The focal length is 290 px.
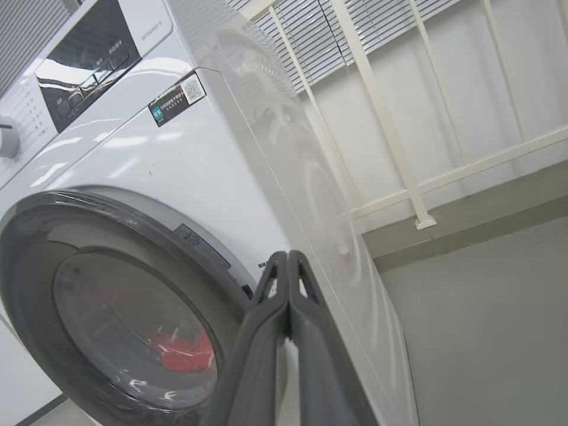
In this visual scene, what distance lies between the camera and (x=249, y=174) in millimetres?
315

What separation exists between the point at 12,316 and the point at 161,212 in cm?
37.0

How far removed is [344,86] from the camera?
1.20 m

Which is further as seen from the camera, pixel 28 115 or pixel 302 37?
pixel 302 37

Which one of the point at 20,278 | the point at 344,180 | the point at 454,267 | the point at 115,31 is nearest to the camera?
the point at 115,31

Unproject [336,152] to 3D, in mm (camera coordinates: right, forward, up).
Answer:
(226, 1271, 256)

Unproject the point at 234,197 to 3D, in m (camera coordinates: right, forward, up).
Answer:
(-0.056, 0.328, 0.016)

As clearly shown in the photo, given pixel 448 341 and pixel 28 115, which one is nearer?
pixel 28 115

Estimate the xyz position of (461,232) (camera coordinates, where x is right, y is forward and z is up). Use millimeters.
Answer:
(655, 1072, -75)

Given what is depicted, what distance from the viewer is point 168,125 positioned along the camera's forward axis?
0.32 metres

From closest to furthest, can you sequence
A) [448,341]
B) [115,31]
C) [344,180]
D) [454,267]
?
[115,31] → [448,341] → [454,267] → [344,180]

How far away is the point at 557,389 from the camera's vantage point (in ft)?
1.64

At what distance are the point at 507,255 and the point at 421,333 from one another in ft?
1.30

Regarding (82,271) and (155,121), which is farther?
(82,271)

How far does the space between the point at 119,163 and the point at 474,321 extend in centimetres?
87.9

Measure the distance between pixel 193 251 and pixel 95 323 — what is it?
0.38 m

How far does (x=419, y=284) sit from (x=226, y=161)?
92.6 centimetres

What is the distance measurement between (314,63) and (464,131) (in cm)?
62.1

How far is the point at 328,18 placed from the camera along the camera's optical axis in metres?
1.05

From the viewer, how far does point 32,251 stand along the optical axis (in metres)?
0.39

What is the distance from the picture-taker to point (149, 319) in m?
0.55

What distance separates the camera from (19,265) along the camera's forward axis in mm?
400

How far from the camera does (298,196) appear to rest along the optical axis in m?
0.42
